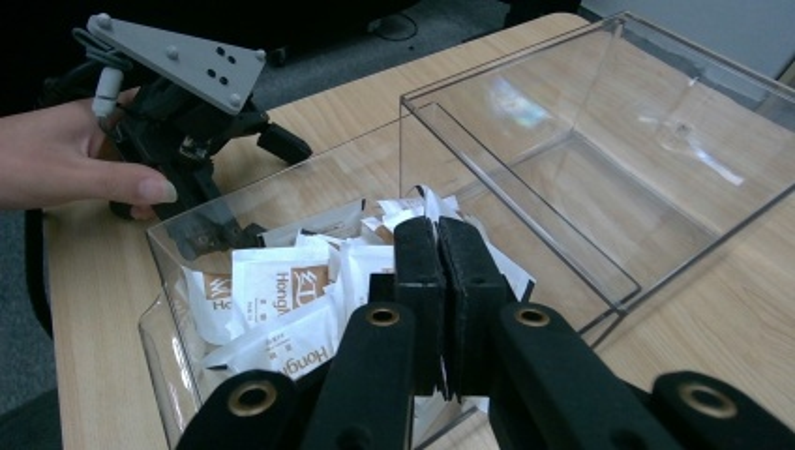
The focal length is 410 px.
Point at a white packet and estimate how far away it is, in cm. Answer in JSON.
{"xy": [280, 276], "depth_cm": 20.9}
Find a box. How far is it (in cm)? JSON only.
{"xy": [606, 145], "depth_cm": 35.5}
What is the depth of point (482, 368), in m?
0.08
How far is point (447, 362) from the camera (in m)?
0.08
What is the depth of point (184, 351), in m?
0.16
